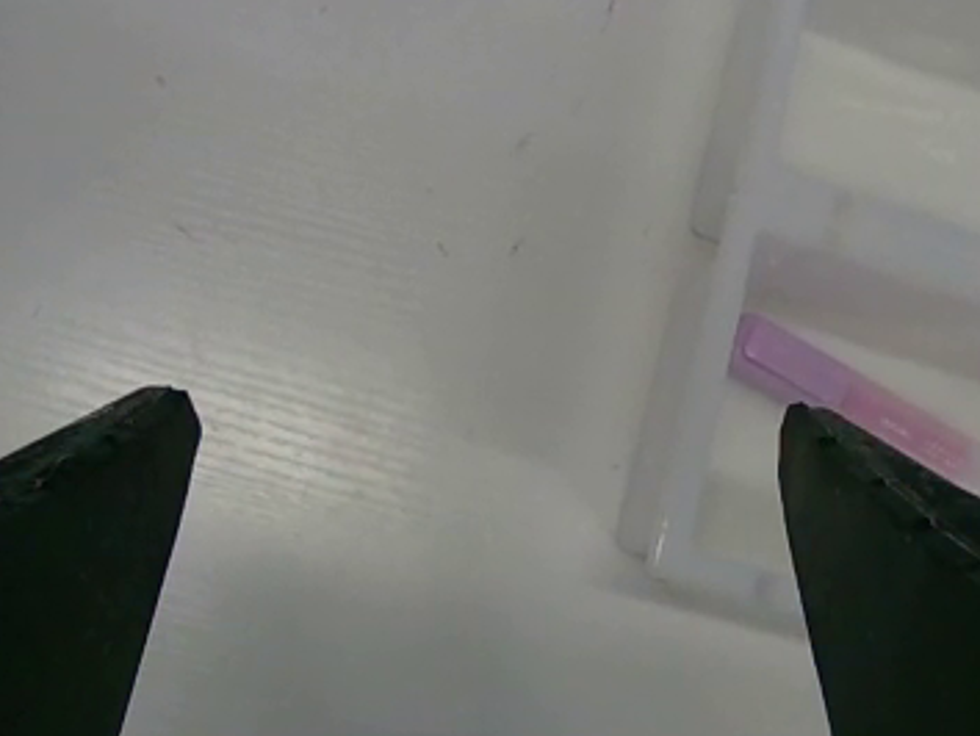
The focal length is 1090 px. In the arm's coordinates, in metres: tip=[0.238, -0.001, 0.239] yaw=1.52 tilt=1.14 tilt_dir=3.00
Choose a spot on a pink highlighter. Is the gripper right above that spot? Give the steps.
Pink highlighter: pixel (790, 372)
Going straight down, the gripper lands at: (369, 514)
Gap right in the image: about 0.145 m
Gap up in the image: about 0.052 m
Image right, in the arm's axes = (cos(yaw), sin(yaw)) = (cos(1.52), sin(1.52)) = (0.051, 0.999)
Image up, in the arm's axes = (-sin(yaw), cos(yaw)) = (-0.999, 0.051)
Move = gap right * image right + gap up * image up = 0.145 * (0.051, 0.999) + 0.052 * (-0.999, 0.051) = (-0.045, 0.148) m
New position = tip + move = (0.238, -0.001) + (-0.045, 0.148) = (0.193, 0.147) m
Length of the move = sqrt((-0.045)^2 + 0.148^2) = 0.155 m
Lined up (within 0.02 m)? 0.155 >= 0.02, so no
